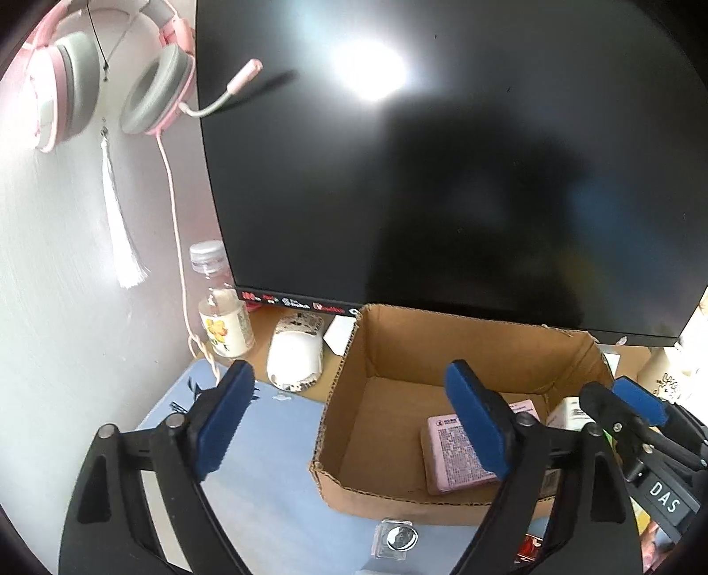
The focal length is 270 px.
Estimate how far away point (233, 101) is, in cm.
15.1
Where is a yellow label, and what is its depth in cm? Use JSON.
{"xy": [224, 310], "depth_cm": 27.3}
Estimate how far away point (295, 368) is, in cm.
28.2
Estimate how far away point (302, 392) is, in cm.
28.1
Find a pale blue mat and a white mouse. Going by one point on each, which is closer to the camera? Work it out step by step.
Pale blue mat: pixel (266, 465), depth ≈ 20.5 cm
White mouse: pixel (294, 361), depth ≈ 28.5 cm
Compare the depths: 20.5 < 28.5
Closer: pale blue mat
